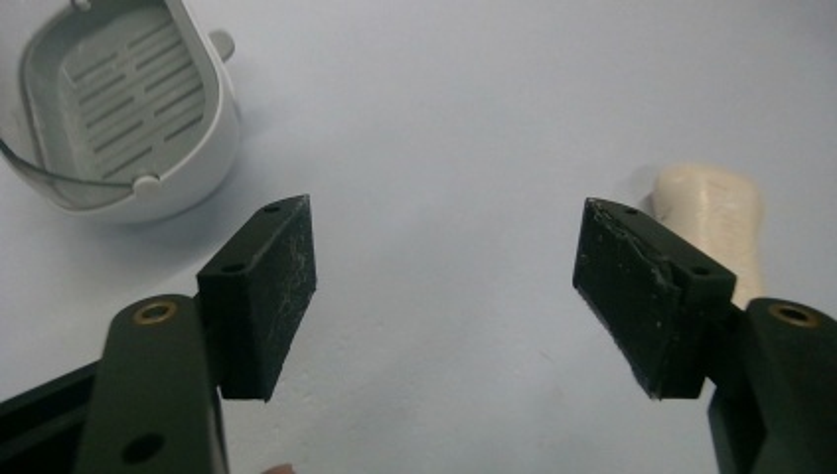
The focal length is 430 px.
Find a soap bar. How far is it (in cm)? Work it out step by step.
Location: (717, 212)
Opposite edges: (672, 166), (759, 261)
Apparent span = sqrt((759 - 672)^2 + (261 - 166)^2) = 129 px
Real span ≈ 5.7 cm
Depth = focal length * real span / apparent span = 430 * 5.7 / 129 = 19.0 cm
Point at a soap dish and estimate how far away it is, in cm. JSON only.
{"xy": [129, 109], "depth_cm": 19.6}
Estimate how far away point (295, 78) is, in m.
0.252
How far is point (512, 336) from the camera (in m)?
0.192
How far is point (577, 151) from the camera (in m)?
0.244
